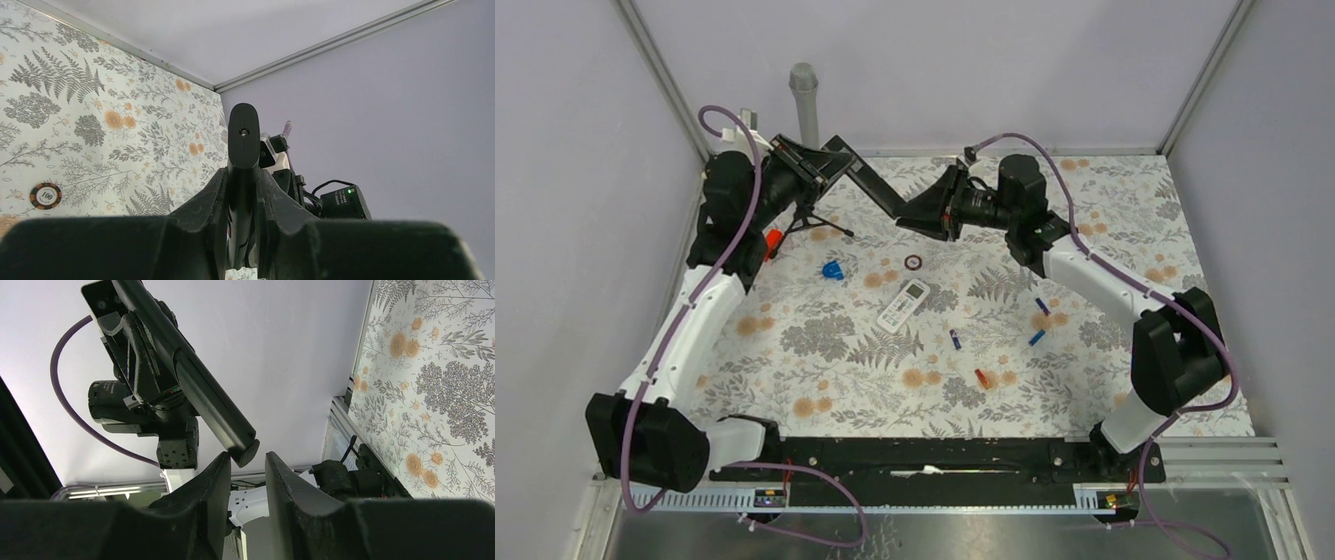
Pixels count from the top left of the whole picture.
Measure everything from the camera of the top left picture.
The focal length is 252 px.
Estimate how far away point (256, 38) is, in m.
0.740
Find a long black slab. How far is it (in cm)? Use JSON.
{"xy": [243, 137], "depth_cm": 11.2}
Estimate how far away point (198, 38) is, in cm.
67.2
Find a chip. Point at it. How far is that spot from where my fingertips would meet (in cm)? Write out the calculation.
Where the fingertips would meet: pixel (245, 174), depth ≈ 14.9 cm
Chip: pixel (46, 196), depth ≈ 36.9 cm
Ahead = object depth - fingertip depth = 36.9 - 14.9 = 22.0 cm
Right of the fingertips ≈ -29.8 cm
Down from the fingertips ≈ 6.1 cm
Distance = √(ahead² + right² + down²) = √(22.0² + (-29.8)² + 6.1²) = 37.5 cm
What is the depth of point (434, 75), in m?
0.729
